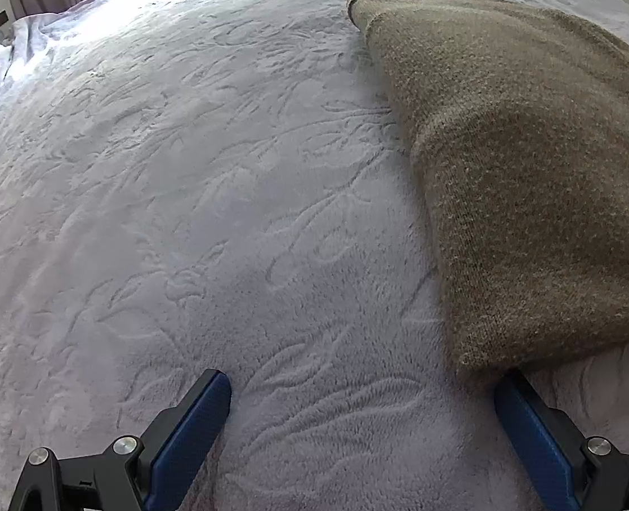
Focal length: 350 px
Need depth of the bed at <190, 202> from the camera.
17.5 centimetres.
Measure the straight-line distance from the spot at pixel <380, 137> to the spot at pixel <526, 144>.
8.2 centimetres.
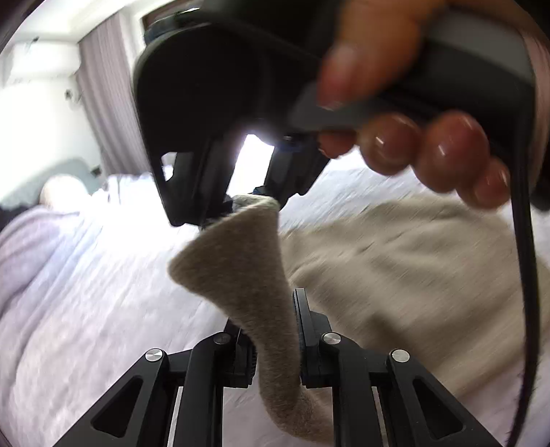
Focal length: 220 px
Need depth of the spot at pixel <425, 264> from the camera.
20.0 centimetres.
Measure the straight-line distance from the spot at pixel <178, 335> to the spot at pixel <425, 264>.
30.9 centimetres.
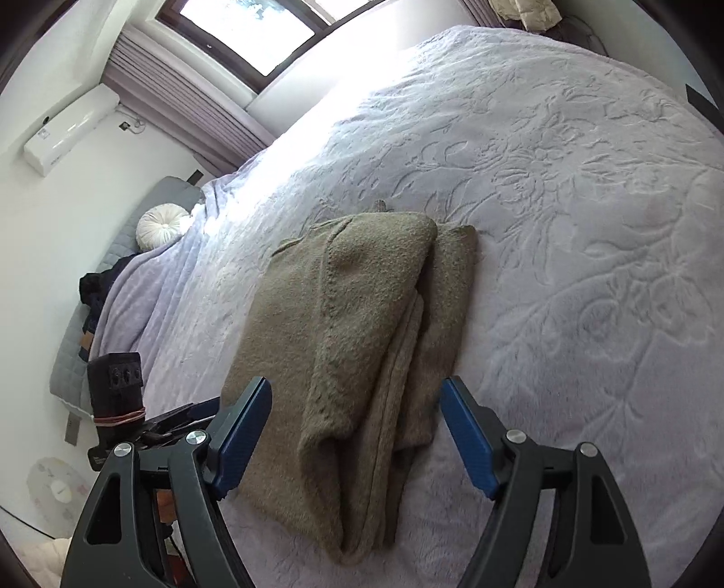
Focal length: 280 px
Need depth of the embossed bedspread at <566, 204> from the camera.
13.3 centimetres.
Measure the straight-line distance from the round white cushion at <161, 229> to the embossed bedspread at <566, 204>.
184.8 centimetres.
